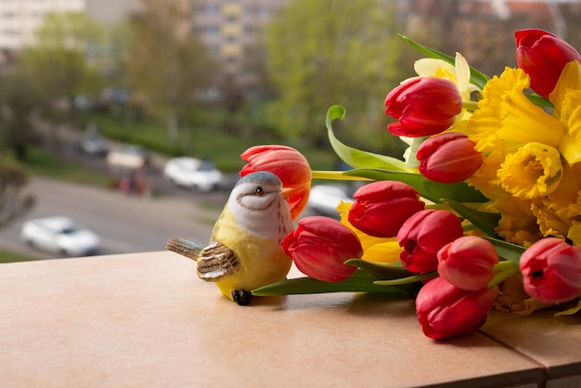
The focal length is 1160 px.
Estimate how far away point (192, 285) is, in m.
0.93
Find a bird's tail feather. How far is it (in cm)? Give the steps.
Pixel: (185, 247)
Endpoints: (165, 244), (200, 250)
Size in the image = sqrt((200 - 165)^2 + (250 - 244)^2) = 36 px
Actual size: about 2.9 cm
Depth = focal length * actual size / size in the image = 1160 * 2.9 / 36 = 93.4 cm
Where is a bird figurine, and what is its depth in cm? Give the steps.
Pixel: (245, 239)
Endpoints: (218, 287), (278, 178)
Size in the image = sqrt((278 - 218)^2 + (287 - 178)^2) = 124 px
Actual size: about 9.3 cm
Depth = focal length * actual size / size in the image = 1160 * 9.3 / 124 = 87.0 cm
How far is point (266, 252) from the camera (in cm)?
86.7
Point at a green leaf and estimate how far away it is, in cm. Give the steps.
Pixel: (324, 286)
Endpoints: (251, 291), (413, 288)
Size in the image = sqrt((413 - 251)^2 + (291 - 288)^2) = 162 px
Actual size: about 11.9 cm
Depth = focal length * actual size / size in the image = 1160 * 11.9 / 162 = 85.2 cm
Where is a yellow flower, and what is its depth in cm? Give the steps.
Pixel: (511, 115)
Endpoints: (478, 104), (564, 134)
Size in the image = sqrt((564 - 478)^2 + (134 - 104)^2) = 91 px
Actual size: about 6.3 cm
Depth = focal length * actual size / size in the image = 1160 * 6.3 / 91 = 80.3 cm
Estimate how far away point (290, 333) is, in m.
0.81
